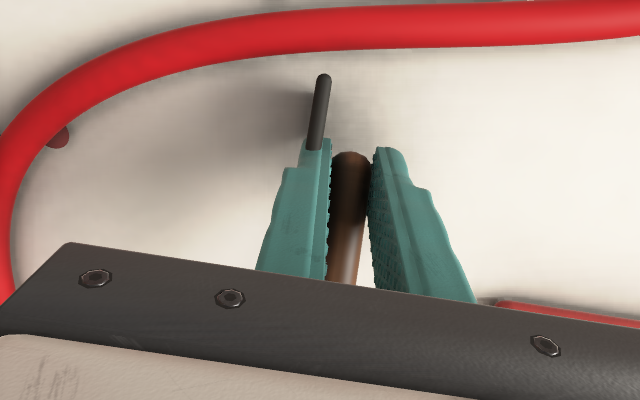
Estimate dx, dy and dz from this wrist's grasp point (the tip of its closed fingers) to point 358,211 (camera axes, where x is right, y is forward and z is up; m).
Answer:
(0.003, -0.016, -0.017)

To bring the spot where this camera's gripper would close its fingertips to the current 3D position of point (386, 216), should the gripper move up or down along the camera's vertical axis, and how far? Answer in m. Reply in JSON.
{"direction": "down", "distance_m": 0.018}

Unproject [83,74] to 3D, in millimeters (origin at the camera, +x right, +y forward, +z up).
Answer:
(-95, 178, 50)

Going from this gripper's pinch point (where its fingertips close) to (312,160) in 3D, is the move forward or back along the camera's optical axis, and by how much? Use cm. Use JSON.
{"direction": "back", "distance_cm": 3.2}

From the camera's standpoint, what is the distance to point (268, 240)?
104mm

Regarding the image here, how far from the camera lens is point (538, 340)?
7.1 cm

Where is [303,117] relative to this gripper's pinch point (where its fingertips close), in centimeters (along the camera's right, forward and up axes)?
(-1.9, 1.2, 2.4)

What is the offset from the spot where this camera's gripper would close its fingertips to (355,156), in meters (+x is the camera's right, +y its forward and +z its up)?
(0.002, -0.013, 0.004)

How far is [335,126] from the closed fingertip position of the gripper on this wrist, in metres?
0.025

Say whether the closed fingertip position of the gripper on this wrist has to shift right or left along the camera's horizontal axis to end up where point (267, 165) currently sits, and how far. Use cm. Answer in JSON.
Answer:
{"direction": "left", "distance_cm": 3.7}

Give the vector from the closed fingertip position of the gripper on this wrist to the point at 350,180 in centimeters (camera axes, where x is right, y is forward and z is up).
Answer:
(0.0, -1.6, -0.6)

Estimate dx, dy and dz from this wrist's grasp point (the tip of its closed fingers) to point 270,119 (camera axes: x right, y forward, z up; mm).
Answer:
(-34, 13, 23)

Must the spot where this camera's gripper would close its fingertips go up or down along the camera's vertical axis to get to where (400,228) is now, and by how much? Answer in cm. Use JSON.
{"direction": "down", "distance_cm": 2.1}

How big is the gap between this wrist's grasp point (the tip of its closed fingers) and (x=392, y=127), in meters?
0.031

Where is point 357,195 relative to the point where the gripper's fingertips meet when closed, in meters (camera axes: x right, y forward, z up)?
(0.002, -0.016, -0.011)

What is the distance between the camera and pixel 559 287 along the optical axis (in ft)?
0.761

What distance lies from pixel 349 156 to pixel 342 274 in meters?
0.045

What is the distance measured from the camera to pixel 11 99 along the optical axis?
0.199 meters
